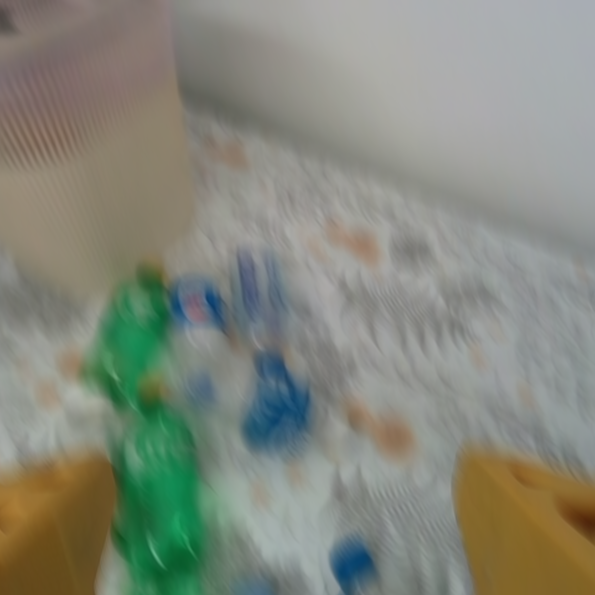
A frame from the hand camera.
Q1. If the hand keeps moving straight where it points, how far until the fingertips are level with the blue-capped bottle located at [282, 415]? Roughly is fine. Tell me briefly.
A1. Looks like 245 mm.

